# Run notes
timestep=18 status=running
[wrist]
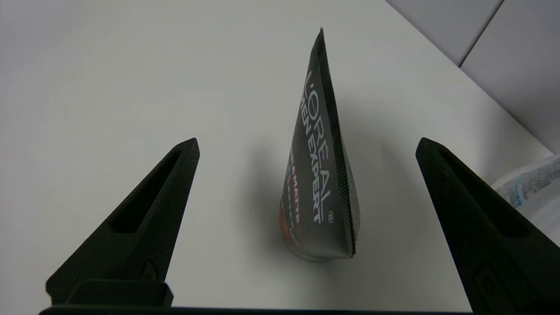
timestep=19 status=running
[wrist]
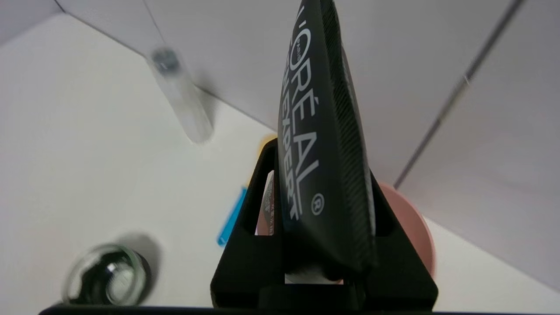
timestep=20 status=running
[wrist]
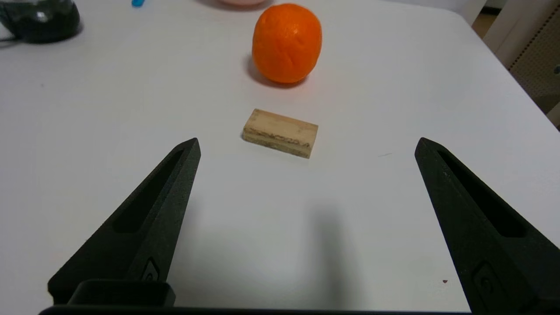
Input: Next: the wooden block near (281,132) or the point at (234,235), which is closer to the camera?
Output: the point at (234,235)
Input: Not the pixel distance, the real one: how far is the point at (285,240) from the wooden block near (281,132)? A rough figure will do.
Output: 95 mm
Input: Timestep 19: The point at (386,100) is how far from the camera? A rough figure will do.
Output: 265 mm
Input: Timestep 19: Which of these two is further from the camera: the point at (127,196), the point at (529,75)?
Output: the point at (127,196)
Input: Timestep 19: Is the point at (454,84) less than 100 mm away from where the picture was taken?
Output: no
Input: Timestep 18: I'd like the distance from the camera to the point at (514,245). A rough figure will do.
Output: 69 mm
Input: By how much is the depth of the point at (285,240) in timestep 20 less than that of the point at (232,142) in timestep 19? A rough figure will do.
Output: 243 mm
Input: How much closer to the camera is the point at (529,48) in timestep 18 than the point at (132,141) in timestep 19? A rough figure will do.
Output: 248 mm
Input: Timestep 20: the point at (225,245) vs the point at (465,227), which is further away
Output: the point at (225,245)
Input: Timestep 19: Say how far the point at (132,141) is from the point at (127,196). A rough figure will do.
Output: 99 mm
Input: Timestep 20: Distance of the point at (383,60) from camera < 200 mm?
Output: no
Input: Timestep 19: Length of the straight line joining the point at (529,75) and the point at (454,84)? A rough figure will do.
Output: 43 mm
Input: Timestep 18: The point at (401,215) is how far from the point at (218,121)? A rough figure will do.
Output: 165 mm
